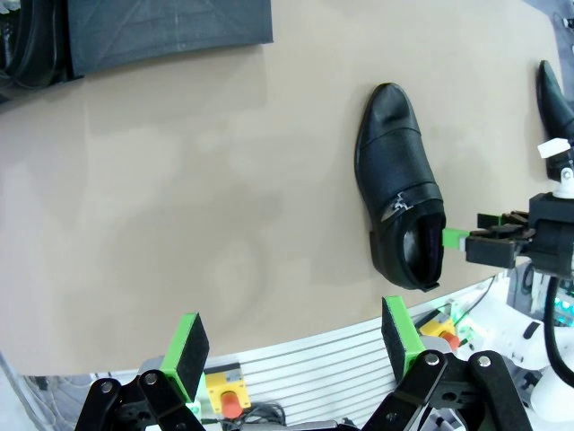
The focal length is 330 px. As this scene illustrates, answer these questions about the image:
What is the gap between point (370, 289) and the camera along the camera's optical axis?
18.79 inches

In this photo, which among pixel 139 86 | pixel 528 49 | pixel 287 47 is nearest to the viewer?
pixel 139 86

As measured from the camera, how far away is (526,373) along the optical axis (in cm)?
228.1

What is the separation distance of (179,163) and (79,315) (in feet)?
0.809

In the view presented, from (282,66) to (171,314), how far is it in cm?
34.7

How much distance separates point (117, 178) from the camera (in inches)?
13.65

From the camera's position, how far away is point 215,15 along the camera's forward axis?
280 millimetres

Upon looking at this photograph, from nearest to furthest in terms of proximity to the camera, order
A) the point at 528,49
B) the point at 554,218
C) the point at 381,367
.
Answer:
the point at 554,218 < the point at 528,49 < the point at 381,367

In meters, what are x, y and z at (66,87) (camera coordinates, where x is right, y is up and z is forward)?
(-0.267, 0.160, 0.304)

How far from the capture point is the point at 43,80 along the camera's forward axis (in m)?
0.217

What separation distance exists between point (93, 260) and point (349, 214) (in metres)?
0.343

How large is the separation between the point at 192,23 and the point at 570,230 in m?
0.445

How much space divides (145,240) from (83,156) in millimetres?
128

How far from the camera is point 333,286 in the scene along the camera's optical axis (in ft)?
1.498

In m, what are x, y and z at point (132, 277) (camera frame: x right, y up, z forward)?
(-0.198, -0.072, 0.374)

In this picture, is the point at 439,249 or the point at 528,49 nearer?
the point at 439,249

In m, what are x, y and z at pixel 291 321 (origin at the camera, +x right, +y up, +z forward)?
(0.003, -0.144, 0.449)

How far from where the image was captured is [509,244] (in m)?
0.289

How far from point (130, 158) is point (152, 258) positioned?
0.124 meters

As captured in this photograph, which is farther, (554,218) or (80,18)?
(554,218)

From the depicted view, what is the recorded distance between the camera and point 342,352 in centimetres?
65.4

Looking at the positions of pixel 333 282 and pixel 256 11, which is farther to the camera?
pixel 333 282

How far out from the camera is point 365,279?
47.0 cm
